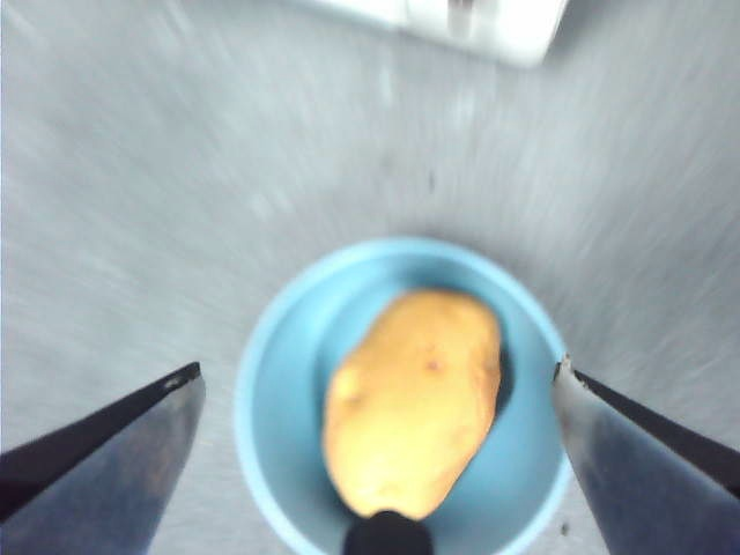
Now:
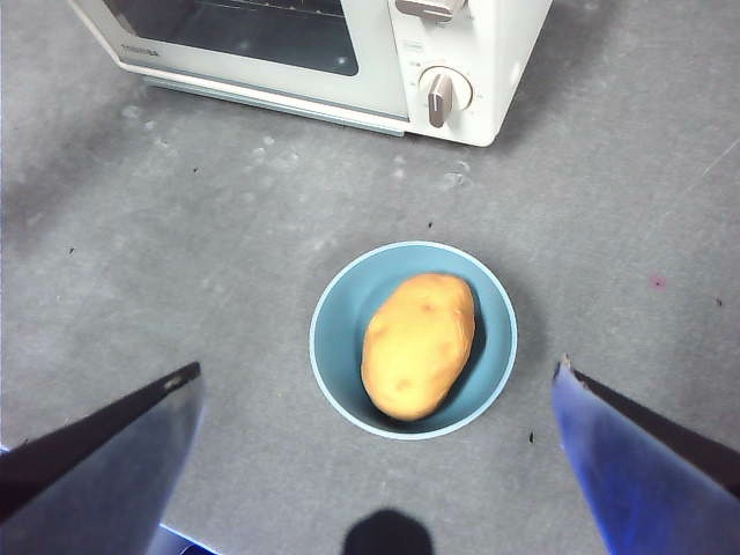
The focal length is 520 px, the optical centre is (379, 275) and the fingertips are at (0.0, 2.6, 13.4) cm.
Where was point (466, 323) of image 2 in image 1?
[490, 385]
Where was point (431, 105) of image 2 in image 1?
out of view
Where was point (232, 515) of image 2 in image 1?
out of view
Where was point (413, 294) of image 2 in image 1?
[411, 338]
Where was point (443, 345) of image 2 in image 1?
[455, 431]
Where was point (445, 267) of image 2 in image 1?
[460, 280]
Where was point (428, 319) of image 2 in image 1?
[433, 388]
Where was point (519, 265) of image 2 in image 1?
[567, 260]
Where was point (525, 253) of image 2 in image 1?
[575, 240]
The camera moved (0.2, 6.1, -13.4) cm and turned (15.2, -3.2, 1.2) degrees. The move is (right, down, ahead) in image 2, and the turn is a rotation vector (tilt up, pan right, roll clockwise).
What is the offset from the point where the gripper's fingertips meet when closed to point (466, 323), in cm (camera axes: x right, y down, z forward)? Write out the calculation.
Same point in image 1: (490, 385)
Lens distortion: small
Without the rotation = (490, 385) rotated by (-15.2, 3.2, -1.2) degrees = (538, 541)
Parallax in y = 541 - 323 = 218 px
Pixels from centre = 541 - 275 = 266 px
Depth = (focal length × move down - pixels from centre × move ahead) / parallax = (520 × 6.1 - 266 × (-13.4)) / 218 = (3172 - (-3564.4)) / 218 = 6736.4 / 218 = 30.9 cm
Right of the camera = (x - centre x) × depth / focal length = (466 - 379) × 30.9 / 520 = 5.2 cm
Down from the camera = (y - centre y) × depth / focal length = (323 - 275) × 30.9 / 520 = 2.9 cm
From the fingertips = (right, down, depth) - fingertips = (5.2, 2.9, 30.9) - (0.0, 2.6, 13.4) = (5.2, 0.3, 17.5) cm
Between the fingers? no
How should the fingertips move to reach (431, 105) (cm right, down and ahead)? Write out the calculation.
Same point in image 1: out of view, so can't triangulate
Estimated depth ≈ 33.7 cm
Right of the camera = (x - centre x) × depth / focal length = (431 - 379) × 33.7 / 520 = 3.4 cm
Down from the camera = (y - centre y) × depth / focal length = (105 - 275) × 33.7 / 520 = -11.0 cm
From the fingertips = (right, down, depth) - fingertips = (3.4, -11.0, 33.7) - (0.0, 2.6, 13.4) = (3.4, -13.6, 20.3) cm
Between the fingers? no
